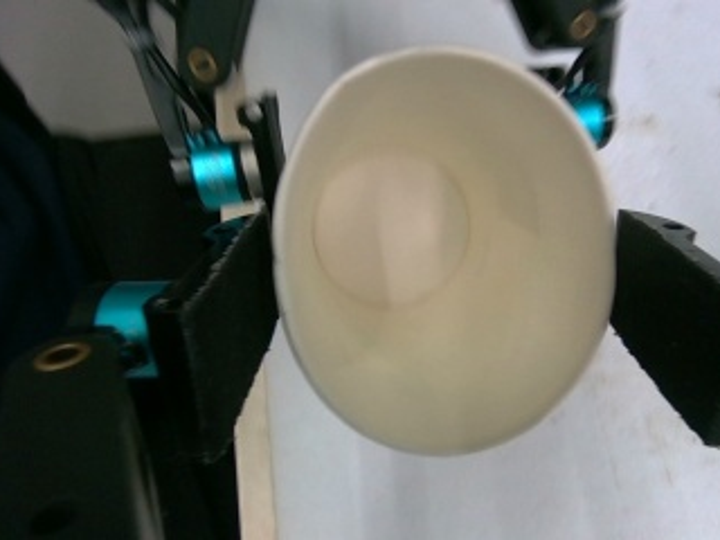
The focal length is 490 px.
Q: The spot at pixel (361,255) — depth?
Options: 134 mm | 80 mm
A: 134 mm
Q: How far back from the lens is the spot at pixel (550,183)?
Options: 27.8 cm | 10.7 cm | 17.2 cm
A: 10.7 cm
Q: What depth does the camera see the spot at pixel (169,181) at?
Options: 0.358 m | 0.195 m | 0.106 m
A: 0.358 m
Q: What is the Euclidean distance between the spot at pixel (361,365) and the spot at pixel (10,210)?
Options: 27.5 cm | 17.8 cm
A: 27.5 cm
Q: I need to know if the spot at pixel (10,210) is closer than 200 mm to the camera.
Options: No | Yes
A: No
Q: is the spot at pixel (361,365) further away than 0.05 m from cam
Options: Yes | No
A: Yes
